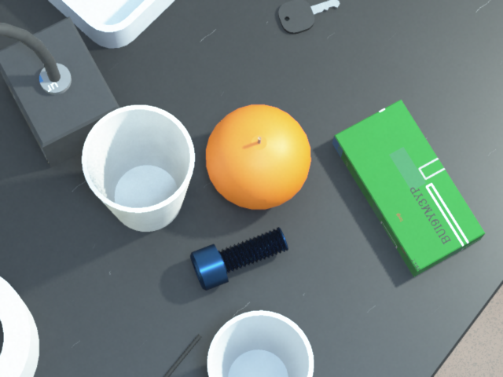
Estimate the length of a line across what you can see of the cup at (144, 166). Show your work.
Actual size ~ 8.5 cm
Opposite edges: (99, 121), (181, 203)
Apparent size = sqrt((181 - 99)**2 + (203 - 121)**2) = 116 px
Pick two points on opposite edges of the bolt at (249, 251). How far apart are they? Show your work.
Actual size ~ 7.2 cm
Opposite edges: (196, 272), (285, 238)
Apparent size = sqrt((285 - 196)**2 + (272 - 238)**2) = 95 px
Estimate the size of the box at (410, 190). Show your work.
Actual size ~ 12.4 cm
Opposite edges: (366, 118), (450, 256)
Apparent size = sqrt((450 - 366)**2 + (256 - 118)**2) = 162 px
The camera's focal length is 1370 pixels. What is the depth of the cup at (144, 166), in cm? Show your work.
Depth = focal length * actual size / apparent size = 1370 * 8.5 / 116 = 100.4 cm
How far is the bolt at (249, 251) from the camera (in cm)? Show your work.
Depth = focal length * actual size / apparent size = 1370 * 7.2 / 95 = 103.8 cm
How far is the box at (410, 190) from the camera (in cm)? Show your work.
Depth = focal length * actual size / apparent size = 1370 * 12.4 / 162 = 104.9 cm
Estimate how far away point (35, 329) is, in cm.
102.0
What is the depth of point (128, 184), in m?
1.057
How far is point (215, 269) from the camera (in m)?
1.014
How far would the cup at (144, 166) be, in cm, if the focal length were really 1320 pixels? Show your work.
Depth = focal length * actual size / apparent size = 1320 * 8.5 / 116 = 96.7 cm
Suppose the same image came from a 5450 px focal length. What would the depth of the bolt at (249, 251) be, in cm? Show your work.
Depth = focal length * actual size / apparent size = 5450 * 7.2 / 95 = 413.1 cm
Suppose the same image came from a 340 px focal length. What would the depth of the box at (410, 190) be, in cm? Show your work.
Depth = focal length * actual size / apparent size = 340 * 12.4 / 162 = 26.0 cm
